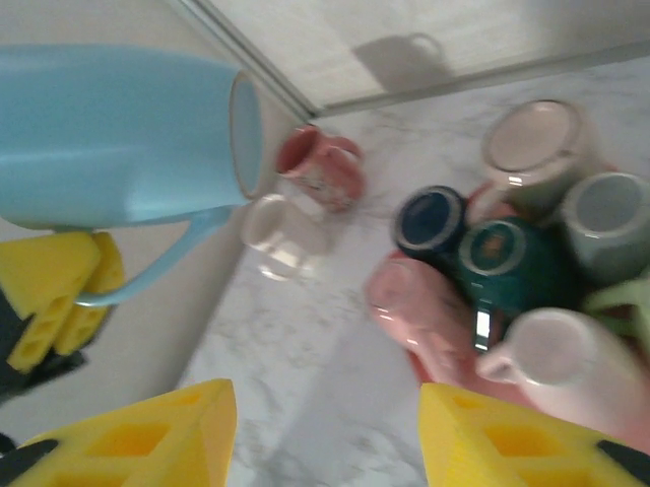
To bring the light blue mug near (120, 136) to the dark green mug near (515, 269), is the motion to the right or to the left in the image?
Right.

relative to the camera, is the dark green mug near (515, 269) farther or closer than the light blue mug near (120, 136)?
Farther.

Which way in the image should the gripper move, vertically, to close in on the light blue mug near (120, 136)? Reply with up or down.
Up.

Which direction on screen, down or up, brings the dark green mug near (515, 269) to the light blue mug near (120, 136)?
Up.

